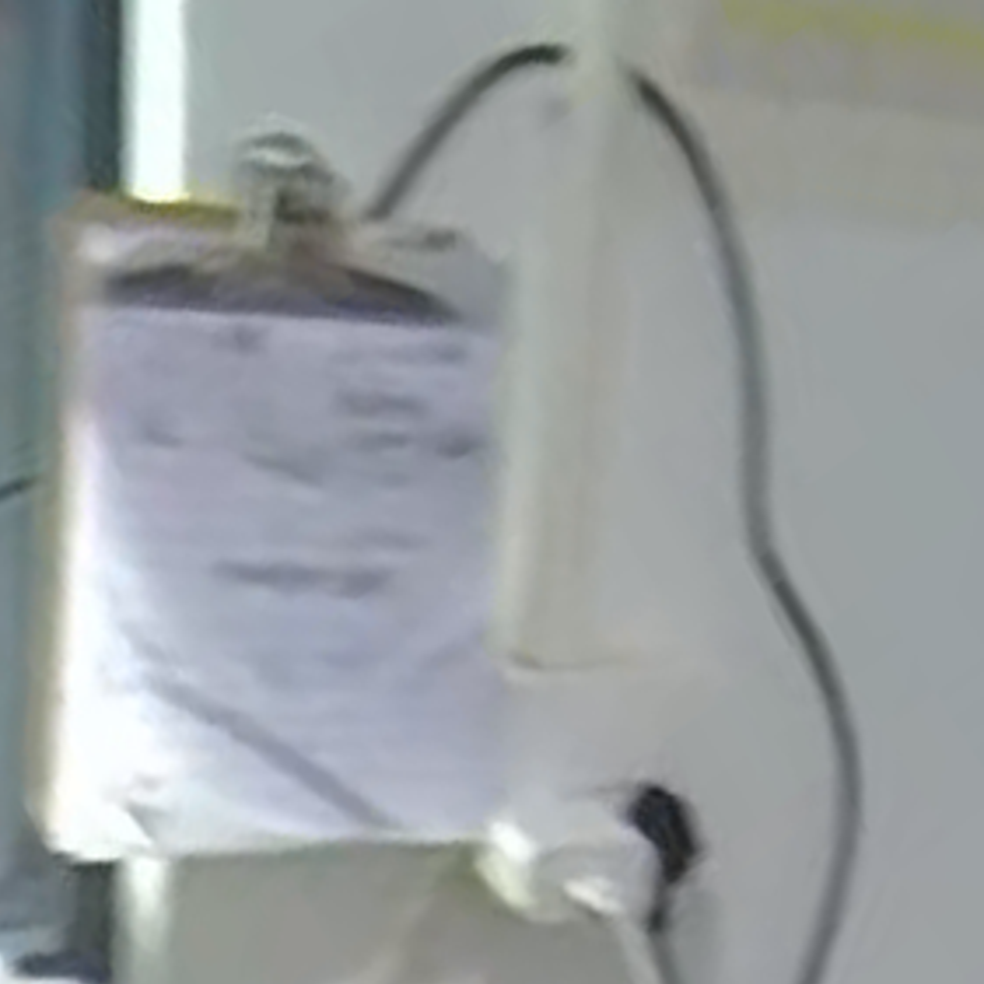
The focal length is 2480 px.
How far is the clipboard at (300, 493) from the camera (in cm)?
85.3
